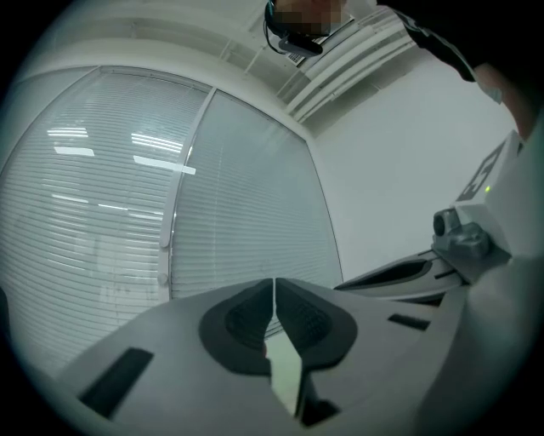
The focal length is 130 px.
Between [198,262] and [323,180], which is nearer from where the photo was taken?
[198,262]

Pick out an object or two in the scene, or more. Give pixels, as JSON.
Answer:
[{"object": "plain white wall", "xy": [409, 169]}]

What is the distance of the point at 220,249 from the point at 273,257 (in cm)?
23.8

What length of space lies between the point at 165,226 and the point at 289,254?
1.768ft

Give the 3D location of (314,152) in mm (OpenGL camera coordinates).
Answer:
(491, 753, -1337)

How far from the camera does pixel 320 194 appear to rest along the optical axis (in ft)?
3.449

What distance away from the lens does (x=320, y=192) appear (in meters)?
1.074

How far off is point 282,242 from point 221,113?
895 millimetres

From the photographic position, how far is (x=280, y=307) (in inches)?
3.90

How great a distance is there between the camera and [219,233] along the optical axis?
45.6 centimetres

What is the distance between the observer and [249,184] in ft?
2.041

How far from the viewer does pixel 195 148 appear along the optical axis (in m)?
0.495

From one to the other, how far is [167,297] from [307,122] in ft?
7.678

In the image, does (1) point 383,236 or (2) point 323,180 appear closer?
(1) point 383,236

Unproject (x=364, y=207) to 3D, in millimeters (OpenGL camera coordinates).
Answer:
(730, 81, -887)

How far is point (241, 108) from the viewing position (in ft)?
2.729

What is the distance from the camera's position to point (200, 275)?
1.203 feet

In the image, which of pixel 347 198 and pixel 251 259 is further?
pixel 347 198
